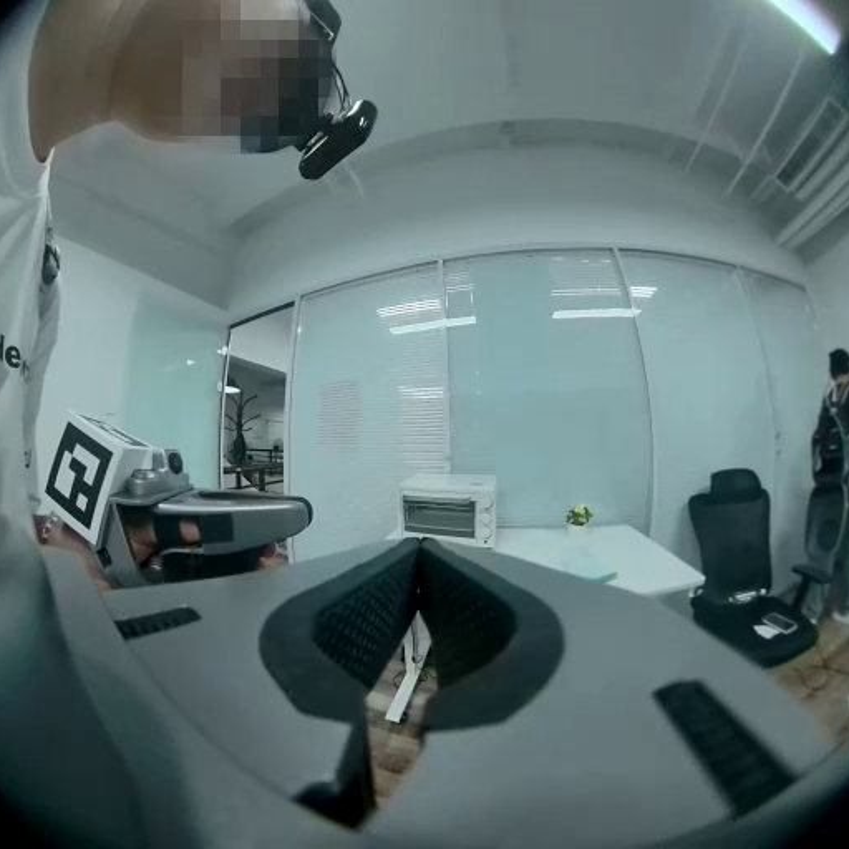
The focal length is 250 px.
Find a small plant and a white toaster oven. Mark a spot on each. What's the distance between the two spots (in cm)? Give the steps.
Small plant: at (579, 514), depth ≈ 95.0 cm
White toaster oven: at (451, 508), depth ≈ 97.6 cm
Offset across the image ≈ 57.1 cm
Depth offset = 97.6 − 95.0 = 2.6 cm
Distance = √(offset across the image² + depth offset²) = √(57.1² + 2.6²) = 57.2 cm
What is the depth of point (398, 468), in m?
1.353
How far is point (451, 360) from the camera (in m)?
1.320
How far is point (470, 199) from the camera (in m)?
1.355
